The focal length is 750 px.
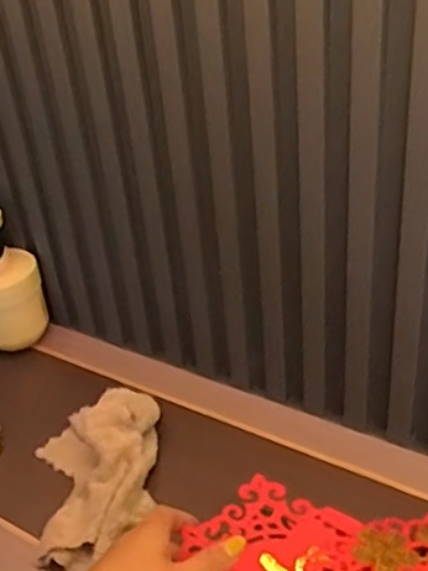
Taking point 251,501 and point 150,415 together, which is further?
point 150,415

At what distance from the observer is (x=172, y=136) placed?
57.9 cm

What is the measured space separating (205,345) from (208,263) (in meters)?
0.087

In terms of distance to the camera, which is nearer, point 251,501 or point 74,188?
point 251,501

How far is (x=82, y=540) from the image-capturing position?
525 millimetres

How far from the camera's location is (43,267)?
0.748 m

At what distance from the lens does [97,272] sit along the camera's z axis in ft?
2.325

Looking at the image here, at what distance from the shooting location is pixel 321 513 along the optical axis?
20.24 inches

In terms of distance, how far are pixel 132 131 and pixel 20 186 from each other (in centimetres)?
17.1

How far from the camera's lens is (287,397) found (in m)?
0.651

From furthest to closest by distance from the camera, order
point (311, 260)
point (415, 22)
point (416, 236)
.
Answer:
point (311, 260) → point (416, 236) → point (415, 22)

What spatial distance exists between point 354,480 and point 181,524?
0.904 feet

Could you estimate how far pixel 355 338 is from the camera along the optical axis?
0.578m

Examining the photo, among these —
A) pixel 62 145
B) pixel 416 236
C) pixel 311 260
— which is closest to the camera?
pixel 416 236

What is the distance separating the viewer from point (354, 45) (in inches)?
18.29

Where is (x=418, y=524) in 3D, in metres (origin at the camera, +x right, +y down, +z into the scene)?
(0.137, 0.161, 0.504)

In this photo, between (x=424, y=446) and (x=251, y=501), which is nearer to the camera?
(x=251, y=501)

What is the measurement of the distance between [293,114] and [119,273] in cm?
25.0

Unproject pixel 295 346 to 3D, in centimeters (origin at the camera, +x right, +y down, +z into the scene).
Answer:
(6.6, 5.1, 61.8)

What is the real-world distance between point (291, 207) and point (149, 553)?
261 millimetres

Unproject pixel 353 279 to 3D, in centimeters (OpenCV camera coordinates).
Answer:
(10.0, -0.3, 55.2)

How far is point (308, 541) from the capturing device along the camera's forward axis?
49.2 centimetres

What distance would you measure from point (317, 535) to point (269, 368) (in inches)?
7.13
